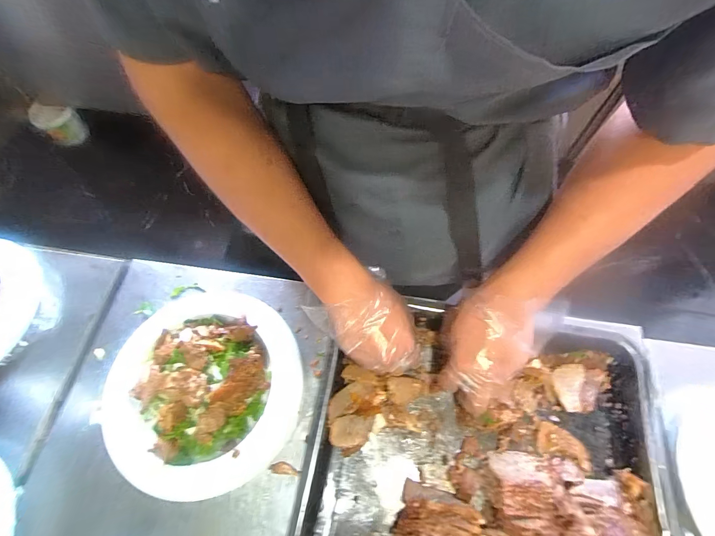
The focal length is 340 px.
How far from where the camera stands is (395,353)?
0.378m

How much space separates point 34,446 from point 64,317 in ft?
0.565

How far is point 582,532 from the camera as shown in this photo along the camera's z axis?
34.7 centimetres

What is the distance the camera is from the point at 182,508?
42.0cm

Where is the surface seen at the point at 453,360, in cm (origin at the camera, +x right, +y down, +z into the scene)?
(10.9, 10.5, 38.1)

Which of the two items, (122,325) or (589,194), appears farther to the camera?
(122,325)

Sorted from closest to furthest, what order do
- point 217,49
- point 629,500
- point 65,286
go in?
1. point 217,49
2. point 629,500
3. point 65,286

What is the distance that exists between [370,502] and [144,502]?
285 mm

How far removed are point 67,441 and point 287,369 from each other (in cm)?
30.0

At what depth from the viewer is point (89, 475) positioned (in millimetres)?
426

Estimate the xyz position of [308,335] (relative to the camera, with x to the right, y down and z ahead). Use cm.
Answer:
(-7.3, 10.0, 49.6)

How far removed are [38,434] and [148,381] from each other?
0.543ft

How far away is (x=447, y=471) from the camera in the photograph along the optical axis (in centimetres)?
41.7

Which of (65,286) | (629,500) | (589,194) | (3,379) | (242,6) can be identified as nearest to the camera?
(242,6)

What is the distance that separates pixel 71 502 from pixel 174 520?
12.3cm

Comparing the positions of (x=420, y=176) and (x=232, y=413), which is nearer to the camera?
(x=420, y=176)

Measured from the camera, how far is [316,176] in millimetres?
352

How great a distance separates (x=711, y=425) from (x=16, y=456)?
0.863 metres

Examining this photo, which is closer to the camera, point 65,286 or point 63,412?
point 63,412

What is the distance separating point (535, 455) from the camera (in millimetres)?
417

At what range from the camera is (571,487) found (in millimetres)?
392

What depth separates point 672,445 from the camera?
415 millimetres

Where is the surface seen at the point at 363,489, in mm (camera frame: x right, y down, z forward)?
(7, 265, 403)
